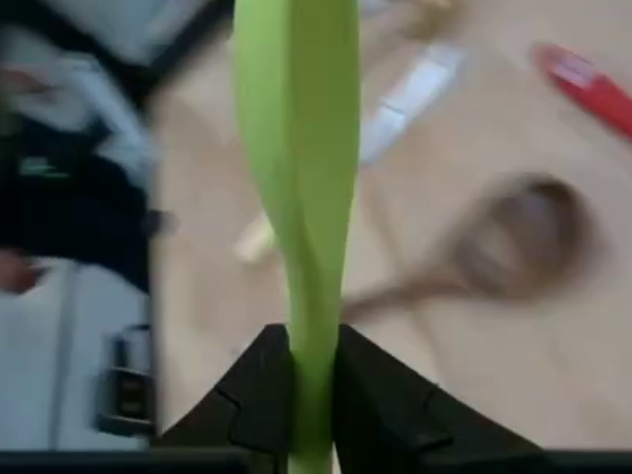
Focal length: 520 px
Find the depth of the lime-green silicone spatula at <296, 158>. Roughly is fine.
Looks like 9 centimetres.

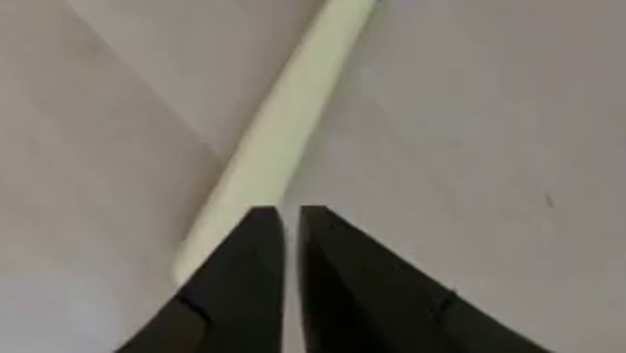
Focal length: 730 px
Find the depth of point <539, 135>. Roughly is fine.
Looks like 20 centimetres.

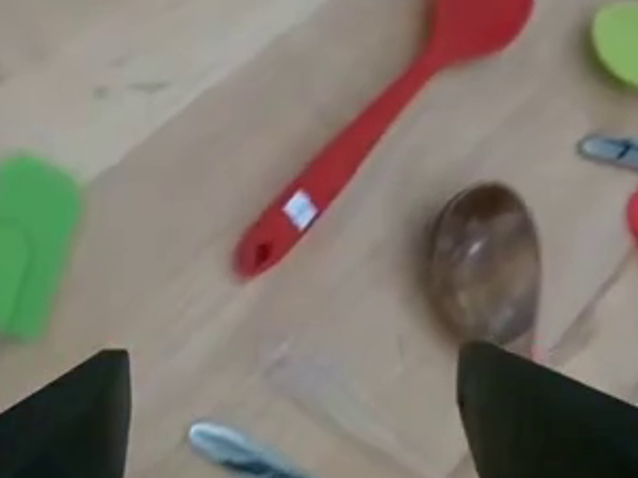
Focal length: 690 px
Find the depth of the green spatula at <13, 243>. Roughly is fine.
Looks like 23 centimetres.

